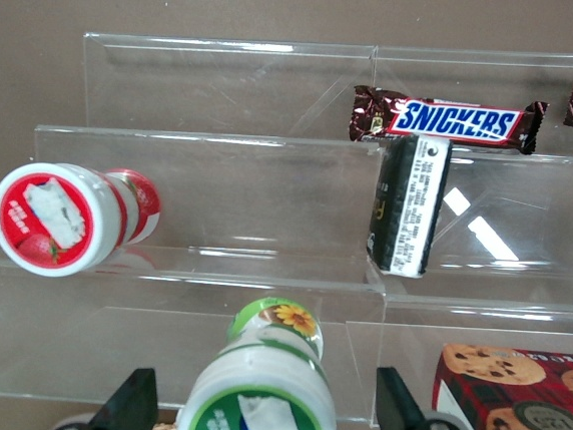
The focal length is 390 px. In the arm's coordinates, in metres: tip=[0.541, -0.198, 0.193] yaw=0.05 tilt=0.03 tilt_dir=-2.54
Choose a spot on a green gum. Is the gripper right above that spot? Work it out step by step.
Green gum: pixel (262, 407)
Where the gripper would land: (267, 373)
Error right in the image ~ 0.001 m
Error up in the image ~ 0.004 m
Image right, in the arm's axes = (cos(yaw), sin(yaw)) = (cos(0.05), sin(0.05)) = (0.999, 0.050)
Image up, in the arm's axes = (-sin(yaw), cos(yaw)) = (-0.050, 0.999)
Move = error right * image right + error up * image up = 0.001 * (0.999, 0.050) + 0.004 * (-0.050, 0.999) = (0.001, 0.004) m
Goal = tip + move = (0.541, -0.198) + (0.001, 0.004) = (0.542, -0.194) m
Length of the move = sqrt(0.001**2 + 0.004**2) = 0.004 m
Lined up (within 0.02 m)? 0.004 < 0.02, so yes
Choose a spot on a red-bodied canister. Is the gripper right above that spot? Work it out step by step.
Red-bodied canister: pixel (68, 216)
Where the gripper would land: (267, 373)
Error right in the image ~ -0.094 m
Error up in the image ~ 0.063 m
Image right, in the arm's axes = (cos(yaw), sin(yaw)) = (cos(0.05), sin(0.05)) = (0.999, 0.050)
Image up, in the arm's axes = (-sin(yaw), cos(yaw)) = (-0.050, 0.999)
Move = error right * image right + error up * image up = -0.094 * (0.999, 0.050) + 0.063 * (-0.050, 0.999) = (-0.097, 0.058) m
Goal = tip + move = (0.541, -0.198) + (-0.097, 0.058) = (0.444, -0.140) m
Length of the move = sqrt((-0.097)**2 + 0.058**2) = 0.113 m
Lined up (within 0.02 m)? 0.113 >= 0.02, so no
